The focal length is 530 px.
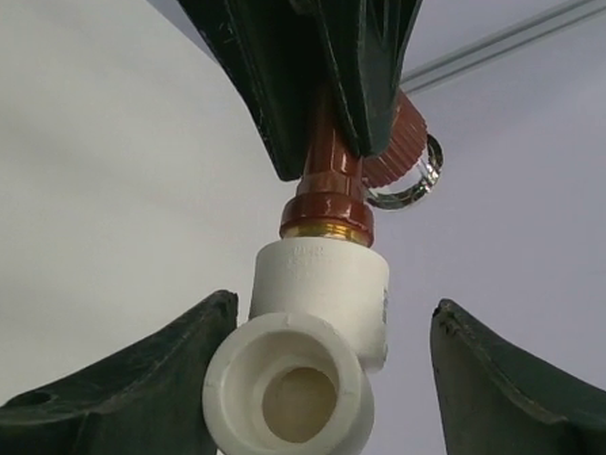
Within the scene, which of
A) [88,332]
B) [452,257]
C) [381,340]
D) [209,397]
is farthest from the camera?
[452,257]

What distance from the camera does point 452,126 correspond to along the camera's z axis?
0.820 meters

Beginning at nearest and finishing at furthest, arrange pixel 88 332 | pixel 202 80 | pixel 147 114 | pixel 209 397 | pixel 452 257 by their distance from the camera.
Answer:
1. pixel 209 397
2. pixel 88 332
3. pixel 147 114
4. pixel 202 80
5. pixel 452 257

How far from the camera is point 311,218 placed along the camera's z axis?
0.145 meters

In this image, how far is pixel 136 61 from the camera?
1.915 ft

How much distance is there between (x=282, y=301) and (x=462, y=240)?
2.161 feet

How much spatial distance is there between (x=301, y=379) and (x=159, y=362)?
0.037 meters

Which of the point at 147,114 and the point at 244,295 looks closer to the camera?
the point at 147,114

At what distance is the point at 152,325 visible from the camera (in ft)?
1.577

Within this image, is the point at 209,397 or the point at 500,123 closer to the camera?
the point at 209,397

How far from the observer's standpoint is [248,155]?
0.732 metres

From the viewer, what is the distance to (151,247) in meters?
0.513

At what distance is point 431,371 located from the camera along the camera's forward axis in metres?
0.707

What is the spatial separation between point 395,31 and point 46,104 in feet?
1.244

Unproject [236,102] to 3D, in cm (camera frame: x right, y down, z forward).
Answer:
(-9.1, -17.3, 75.0)

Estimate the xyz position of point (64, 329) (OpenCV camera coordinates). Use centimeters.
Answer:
(-17.7, 7.6, 40.5)

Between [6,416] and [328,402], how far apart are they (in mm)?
69

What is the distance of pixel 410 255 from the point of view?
78.4 centimetres

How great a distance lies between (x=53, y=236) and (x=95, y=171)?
0.084m

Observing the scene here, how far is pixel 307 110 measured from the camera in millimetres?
177

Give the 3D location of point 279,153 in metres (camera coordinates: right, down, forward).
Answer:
(-0.007, -0.024, 0.174)

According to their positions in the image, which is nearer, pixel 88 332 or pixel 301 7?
pixel 301 7

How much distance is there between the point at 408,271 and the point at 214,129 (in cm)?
34.0
